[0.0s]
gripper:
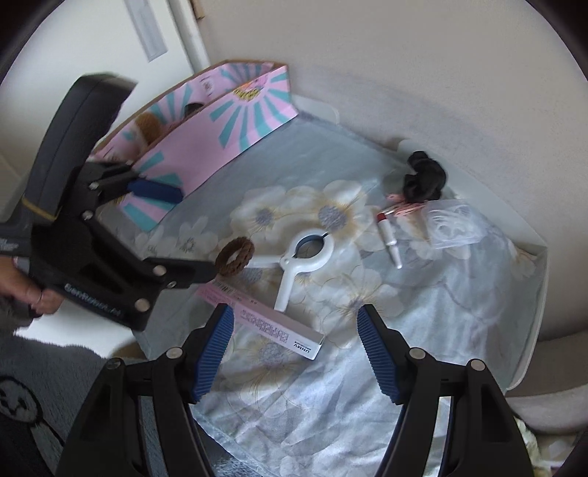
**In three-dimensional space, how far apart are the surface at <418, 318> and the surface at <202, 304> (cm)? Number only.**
20.8

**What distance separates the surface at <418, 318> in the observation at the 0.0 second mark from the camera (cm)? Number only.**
17.8

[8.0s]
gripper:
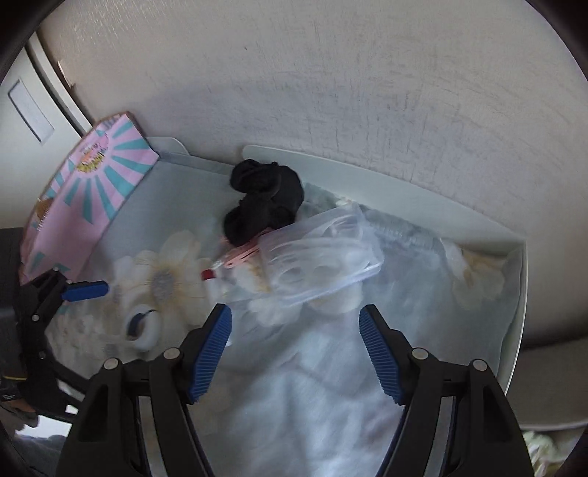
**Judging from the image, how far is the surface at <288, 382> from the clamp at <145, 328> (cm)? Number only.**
12.6

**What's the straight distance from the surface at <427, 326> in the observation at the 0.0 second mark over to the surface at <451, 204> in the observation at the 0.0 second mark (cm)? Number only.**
14.3

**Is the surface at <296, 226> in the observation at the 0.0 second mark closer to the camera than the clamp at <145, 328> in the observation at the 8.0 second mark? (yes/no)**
no

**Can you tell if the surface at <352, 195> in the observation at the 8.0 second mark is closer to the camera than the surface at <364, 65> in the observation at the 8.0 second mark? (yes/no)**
no

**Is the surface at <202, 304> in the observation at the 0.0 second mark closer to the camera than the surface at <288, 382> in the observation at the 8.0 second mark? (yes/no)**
no

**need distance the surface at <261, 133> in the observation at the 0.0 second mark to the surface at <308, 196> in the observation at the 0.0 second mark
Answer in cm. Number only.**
14.0

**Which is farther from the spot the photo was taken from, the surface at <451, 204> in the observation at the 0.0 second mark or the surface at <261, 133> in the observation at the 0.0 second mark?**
surface at <261, 133> in the observation at the 0.0 second mark

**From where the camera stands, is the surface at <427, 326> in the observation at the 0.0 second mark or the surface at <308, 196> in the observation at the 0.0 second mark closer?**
surface at <427, 326> in the observation at the 0.0 second mark

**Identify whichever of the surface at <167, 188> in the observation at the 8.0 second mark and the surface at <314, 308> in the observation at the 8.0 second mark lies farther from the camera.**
surface at <167, 188> in the observation at the 8.0 second mark

